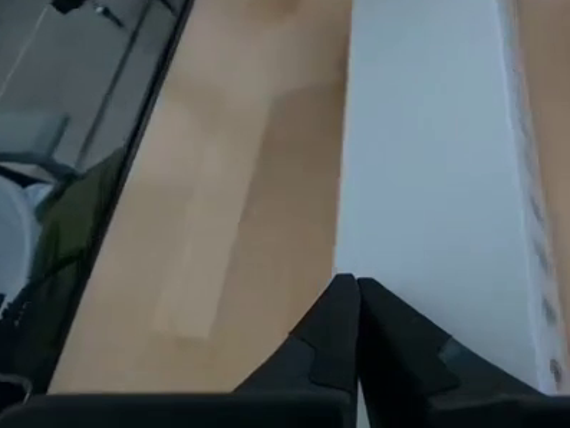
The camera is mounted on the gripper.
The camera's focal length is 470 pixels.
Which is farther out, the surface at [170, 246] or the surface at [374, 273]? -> the surface at [170, 246]
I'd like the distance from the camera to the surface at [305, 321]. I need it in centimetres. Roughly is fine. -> approx. 8 centimetres
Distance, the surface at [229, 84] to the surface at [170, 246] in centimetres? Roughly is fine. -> approx. 12 centimetres
